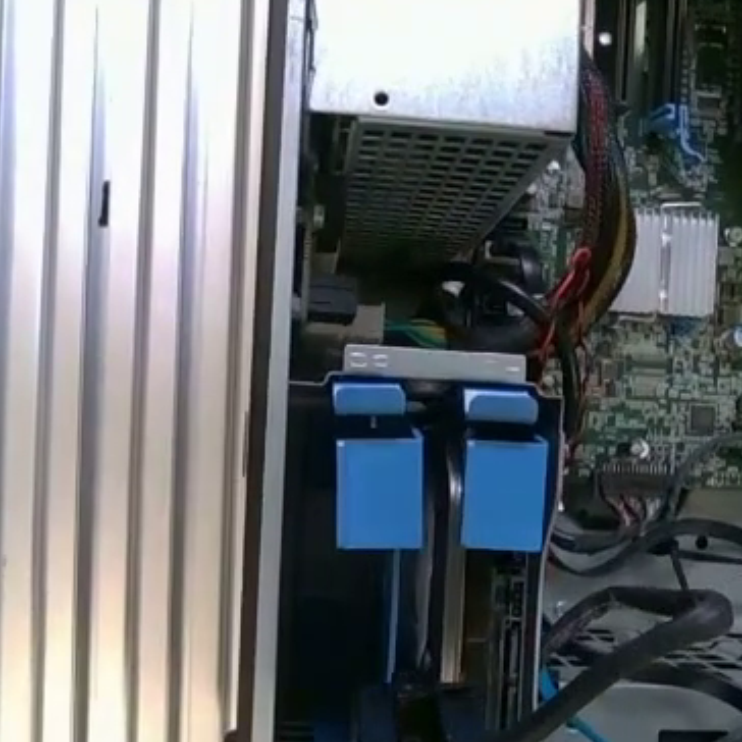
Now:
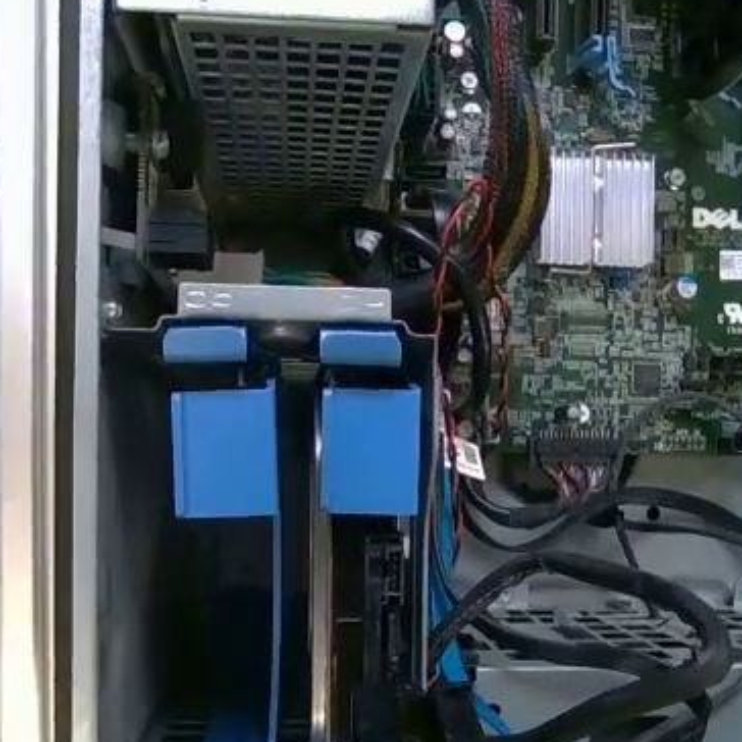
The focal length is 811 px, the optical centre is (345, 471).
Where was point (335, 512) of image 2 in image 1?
[470, 547]
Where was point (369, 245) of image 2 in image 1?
[455, 289]
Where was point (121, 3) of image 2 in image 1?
[312, 106]
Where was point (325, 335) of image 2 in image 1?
[470, 394]
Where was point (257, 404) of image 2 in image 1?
[409, 452]
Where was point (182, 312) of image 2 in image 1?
[347, 370]
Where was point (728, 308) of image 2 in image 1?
out of view
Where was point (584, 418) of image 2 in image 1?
[643, 454]
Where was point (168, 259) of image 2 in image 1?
[322, 317]
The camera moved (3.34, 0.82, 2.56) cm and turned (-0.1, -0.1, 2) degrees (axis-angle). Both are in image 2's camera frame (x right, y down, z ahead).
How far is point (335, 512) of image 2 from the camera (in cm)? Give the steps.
Same point in image 1: (470, 547)
Lens distortion: small
Without the rotation = (470, 547) rotated by (0.1, 0.1, -2) degrees = (474, 541)
Disparity in x = 474 - 335 = 139 px
Pixels from centre = 474 - 345 = 129 px
Depth = (focal length · move right - pixels from centre · move ahead) / disparity = (811 · 3.34 - 129 · 2.56) / 139 = (2708.74 - 330.24) / 139 = 2378.5 / 139 = 17.1 cm
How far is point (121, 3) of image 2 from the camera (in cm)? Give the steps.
Same point in image 1: (312, 106)
Lens distortion: small
Without the rotation = (312, 106) rotated by (0.1, 0.1, -2) degrees = (301, 106)
Disparity in x = 301 - 121 = 180 px
Pixels from centre = 301 - 345 = -44 px
Depth = (focal length · move right - pixels from centre · move ahead) / disparity = (811 · 3.34 - (-44) · 2.56) / 180 = (2708.74 - (-112.64)) / 180 = 2821.38 / 180 = 15.7 cm
